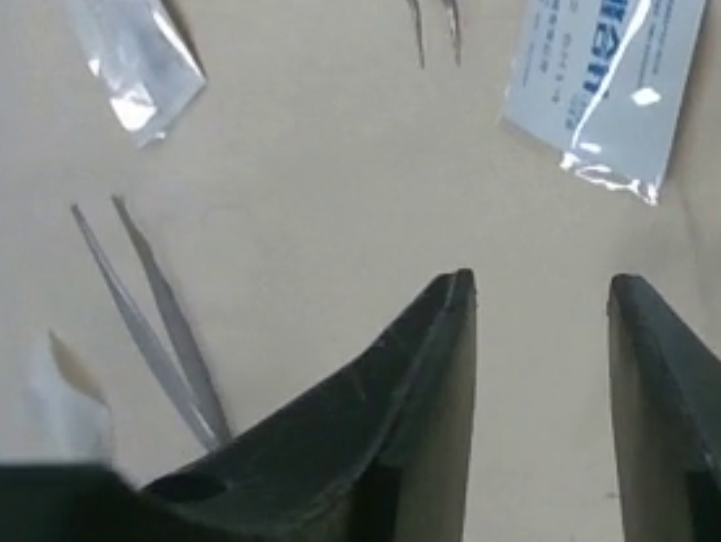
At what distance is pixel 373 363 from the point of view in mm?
109

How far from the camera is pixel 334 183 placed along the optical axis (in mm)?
292

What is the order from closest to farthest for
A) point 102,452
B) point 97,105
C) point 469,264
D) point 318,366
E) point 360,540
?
point 360,540 → point 469,264 → point 318,366 → point 97,105 → point 102,452

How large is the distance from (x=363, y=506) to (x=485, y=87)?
0.177 meters

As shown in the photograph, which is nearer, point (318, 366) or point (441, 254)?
point (441, 254)

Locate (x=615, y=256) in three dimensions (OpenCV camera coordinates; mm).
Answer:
(55, -3, 215)

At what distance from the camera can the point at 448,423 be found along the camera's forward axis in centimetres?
10.1

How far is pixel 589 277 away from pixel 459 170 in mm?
46

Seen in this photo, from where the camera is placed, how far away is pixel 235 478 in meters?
0.080

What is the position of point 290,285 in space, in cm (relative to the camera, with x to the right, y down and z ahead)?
(-2.0, 0.4, 32.0)

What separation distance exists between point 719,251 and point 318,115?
133 millimetres

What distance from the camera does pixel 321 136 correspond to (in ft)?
0.957

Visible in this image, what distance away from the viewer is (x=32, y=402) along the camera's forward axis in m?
0.518

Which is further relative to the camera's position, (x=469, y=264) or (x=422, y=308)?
(x=469, y=264)

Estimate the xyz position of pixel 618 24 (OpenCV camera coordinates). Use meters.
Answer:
(0.052, -0.050, 0.201)

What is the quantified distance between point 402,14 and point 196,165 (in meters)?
0.119

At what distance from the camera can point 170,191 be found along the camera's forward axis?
0.369 meters

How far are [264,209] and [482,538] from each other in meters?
0.119

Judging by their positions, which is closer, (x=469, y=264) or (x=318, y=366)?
(x=469, y=264)

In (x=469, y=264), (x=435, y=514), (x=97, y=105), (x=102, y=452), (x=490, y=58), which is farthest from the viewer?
(x=102, y=452)

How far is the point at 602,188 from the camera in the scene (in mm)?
214

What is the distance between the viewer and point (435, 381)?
0.103m

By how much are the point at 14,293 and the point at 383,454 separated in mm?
453
